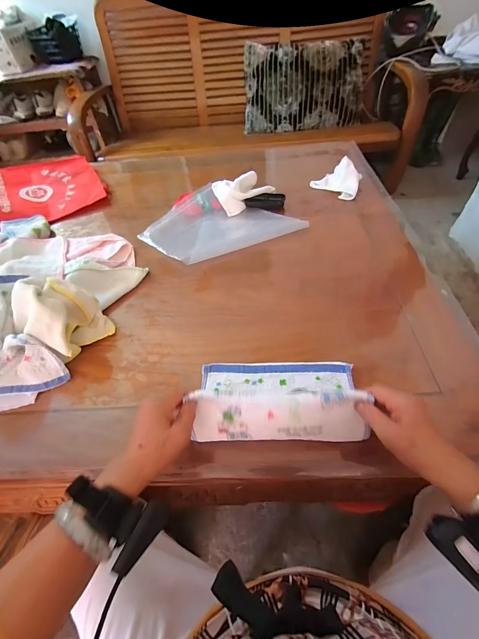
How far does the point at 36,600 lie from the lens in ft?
0.756

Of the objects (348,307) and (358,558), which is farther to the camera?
(358,558)

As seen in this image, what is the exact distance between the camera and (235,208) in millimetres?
789

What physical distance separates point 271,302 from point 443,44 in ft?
5.533

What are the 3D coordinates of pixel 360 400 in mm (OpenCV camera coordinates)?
(158, 106, 375)

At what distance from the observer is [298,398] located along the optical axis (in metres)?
0.377

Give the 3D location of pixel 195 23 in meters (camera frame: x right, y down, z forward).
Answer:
(-0.223, -1.509, 1.465)

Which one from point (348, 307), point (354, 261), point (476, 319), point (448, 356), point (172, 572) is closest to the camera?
point (172, 572)

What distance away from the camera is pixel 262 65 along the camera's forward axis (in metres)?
1.433

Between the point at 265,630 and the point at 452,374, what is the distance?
43.9 cm

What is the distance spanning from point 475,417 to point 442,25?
184.9 cm

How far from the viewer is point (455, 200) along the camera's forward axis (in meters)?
1.464

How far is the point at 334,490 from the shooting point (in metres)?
0.536

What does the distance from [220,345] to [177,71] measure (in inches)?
70.52

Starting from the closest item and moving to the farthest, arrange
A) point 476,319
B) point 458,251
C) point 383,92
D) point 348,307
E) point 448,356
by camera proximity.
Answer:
point 448,356 → point 348,307 → point 476,319 → point 458,251 → point 383,92

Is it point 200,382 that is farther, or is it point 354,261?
point 354,261

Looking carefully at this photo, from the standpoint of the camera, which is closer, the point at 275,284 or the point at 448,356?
the point at 448,356

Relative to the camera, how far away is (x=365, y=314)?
0.565 metres

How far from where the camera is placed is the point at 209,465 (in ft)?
1.652

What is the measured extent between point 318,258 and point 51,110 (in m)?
1.886

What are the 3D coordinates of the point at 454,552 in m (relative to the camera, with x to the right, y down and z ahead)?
(0.212, 0.230, 0.283)

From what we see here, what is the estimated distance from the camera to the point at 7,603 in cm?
22.3

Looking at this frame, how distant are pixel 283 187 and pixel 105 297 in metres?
0.597
